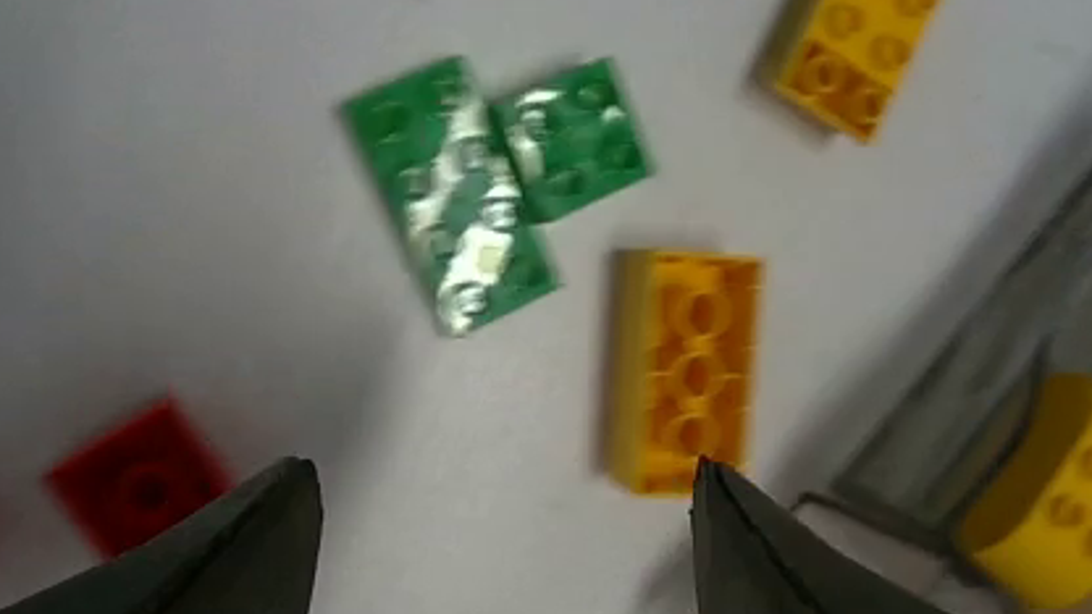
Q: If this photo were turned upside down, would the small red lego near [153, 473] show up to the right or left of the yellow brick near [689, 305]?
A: right
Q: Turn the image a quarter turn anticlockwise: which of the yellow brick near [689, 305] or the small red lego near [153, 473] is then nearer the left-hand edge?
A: the yellow brick
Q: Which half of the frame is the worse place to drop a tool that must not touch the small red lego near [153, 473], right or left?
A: left
